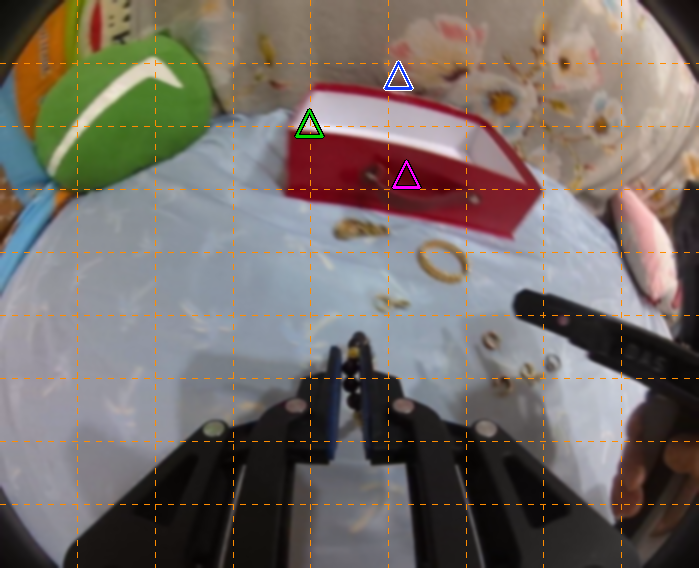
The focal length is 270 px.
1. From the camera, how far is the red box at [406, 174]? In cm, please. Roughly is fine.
28
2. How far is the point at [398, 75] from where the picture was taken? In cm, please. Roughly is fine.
40
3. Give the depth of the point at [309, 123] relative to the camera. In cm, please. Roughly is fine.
39
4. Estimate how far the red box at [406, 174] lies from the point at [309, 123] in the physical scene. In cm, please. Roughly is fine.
22
